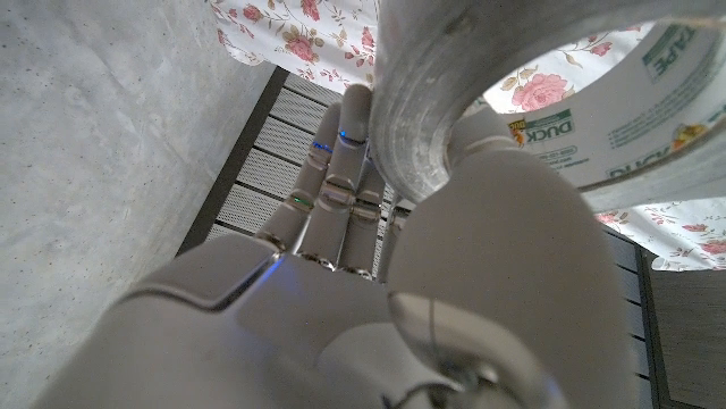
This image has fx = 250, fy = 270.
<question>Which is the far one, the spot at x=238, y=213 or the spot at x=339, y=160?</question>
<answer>spot at x=238, y=213</answer>
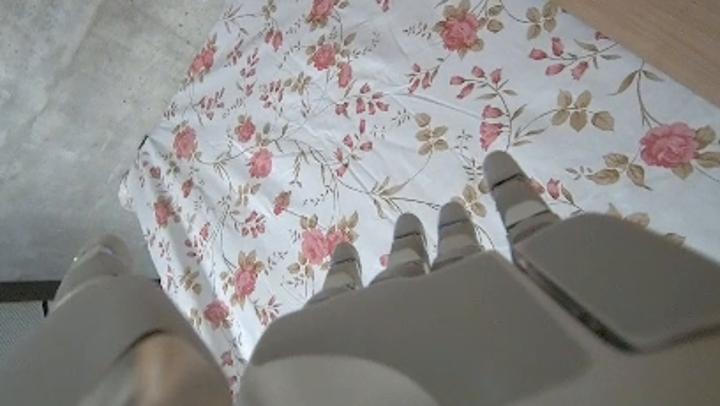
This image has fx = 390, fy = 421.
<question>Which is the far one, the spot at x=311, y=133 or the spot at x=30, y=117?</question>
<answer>spot at x=30, y=117</answer>
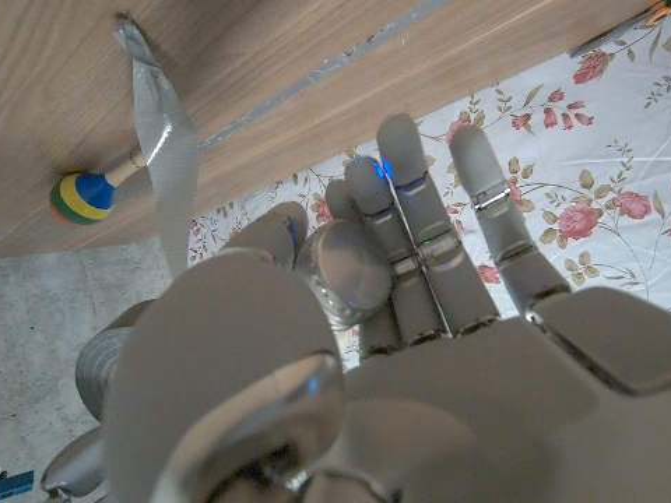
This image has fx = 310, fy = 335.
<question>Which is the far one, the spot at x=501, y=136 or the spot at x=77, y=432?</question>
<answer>spot at x=77, y=432</answer>
